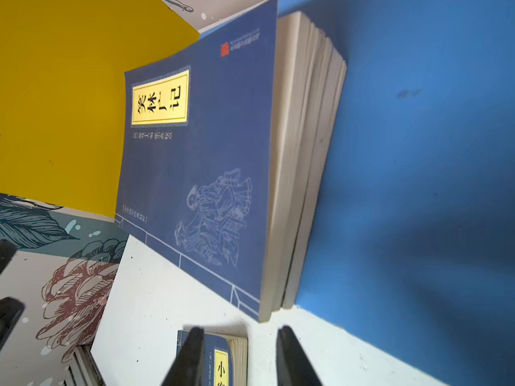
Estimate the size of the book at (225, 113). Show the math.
Actual size ~ 13.2 cm
Edge pixels: (191, 275), (248, 11)
Size in the image = sqrt((248 - 191)**2 + (275 - 11)**2) = 270 px
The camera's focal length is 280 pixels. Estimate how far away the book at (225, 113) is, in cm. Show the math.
Distance from the camera = focal length * actual size / size in the image = 280 * 13.2 / 270 = 13.7 cm
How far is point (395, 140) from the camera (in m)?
0.130
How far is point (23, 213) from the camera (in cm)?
53.4
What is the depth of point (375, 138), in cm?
13.7
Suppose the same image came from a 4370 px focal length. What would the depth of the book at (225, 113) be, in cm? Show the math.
Distance from the camera = focal length * actual size / size in the image = 4370 * 13.2 / 270 = 213.6 cm
